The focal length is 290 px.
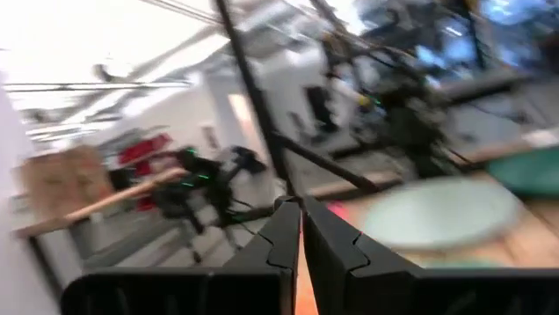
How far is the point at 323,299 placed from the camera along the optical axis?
0.079m

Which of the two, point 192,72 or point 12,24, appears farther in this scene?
point 192,72

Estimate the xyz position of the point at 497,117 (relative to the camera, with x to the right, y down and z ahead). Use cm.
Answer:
(189.9, -34.7, 247.3)

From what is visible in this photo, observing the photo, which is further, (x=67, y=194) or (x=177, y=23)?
(x=177, y=23)

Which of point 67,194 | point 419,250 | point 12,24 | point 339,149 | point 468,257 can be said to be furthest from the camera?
point 12,24

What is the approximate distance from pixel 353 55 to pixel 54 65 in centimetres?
411.5

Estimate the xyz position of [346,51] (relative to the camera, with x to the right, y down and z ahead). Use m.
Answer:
(1.013, -1.596, 4.308)

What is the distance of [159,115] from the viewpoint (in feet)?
14.011

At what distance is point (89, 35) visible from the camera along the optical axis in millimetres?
3765

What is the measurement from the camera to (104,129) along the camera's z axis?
4054mm

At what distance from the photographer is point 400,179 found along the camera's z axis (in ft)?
2.412

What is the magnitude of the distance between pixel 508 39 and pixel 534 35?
250 mm

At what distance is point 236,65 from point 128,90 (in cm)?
404.6

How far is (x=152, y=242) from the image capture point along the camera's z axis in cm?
205.8

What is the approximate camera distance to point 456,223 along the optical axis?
18.56 inches

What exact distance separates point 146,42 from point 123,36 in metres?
0.294

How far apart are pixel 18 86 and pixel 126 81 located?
122.7cm

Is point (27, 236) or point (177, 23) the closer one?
point (27, 236)

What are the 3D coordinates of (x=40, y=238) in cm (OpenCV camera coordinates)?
(-125.2, 42.2, 147.1)

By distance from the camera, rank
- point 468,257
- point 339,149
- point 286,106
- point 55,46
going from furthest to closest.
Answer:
point 286,106 → point 55,46 → point 339,149 → point 468,257

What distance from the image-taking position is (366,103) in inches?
23.15

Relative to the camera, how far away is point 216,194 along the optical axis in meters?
0.903

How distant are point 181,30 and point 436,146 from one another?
437.7 cm
